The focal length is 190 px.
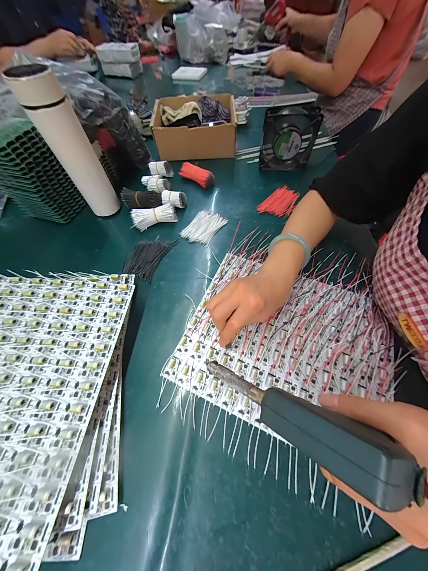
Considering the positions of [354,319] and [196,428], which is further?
[354,319]

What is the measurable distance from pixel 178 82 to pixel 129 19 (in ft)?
1.98

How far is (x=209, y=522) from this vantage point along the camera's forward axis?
0.658 feet

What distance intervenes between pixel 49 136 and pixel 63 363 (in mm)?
348

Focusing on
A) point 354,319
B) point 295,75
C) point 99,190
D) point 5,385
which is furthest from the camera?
point 295,75

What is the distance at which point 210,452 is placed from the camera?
0.23 meters

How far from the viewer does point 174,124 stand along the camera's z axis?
0.49 m

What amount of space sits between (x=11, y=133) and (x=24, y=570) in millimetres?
533

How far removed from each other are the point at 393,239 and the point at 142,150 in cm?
55.2

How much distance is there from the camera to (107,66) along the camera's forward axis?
2.769 feet

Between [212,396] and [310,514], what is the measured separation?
14.5cm

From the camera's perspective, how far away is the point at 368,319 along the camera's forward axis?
29.5 centimetres

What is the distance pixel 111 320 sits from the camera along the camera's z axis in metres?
0.27

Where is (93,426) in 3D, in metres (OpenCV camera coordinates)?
(-0.139, 0.162, 0.221)

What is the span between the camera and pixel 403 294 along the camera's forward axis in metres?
0.22

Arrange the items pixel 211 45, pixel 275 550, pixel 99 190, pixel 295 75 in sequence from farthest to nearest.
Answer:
pixel 211 45 → pixel 295 75 → pixel 99 190 → pixel 275 550

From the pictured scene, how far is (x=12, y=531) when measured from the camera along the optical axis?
0.549 ft

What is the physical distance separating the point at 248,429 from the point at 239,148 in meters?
0.65

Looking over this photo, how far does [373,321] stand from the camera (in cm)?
29.0

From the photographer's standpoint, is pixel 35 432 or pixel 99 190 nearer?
pixel 35 432

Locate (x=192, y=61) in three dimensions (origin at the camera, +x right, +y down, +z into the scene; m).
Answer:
(-0.115, -1.194, 1.022)

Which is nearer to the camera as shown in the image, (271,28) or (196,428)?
(196,428)

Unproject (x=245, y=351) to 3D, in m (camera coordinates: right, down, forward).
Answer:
(0.046, 0.097, 0.283)
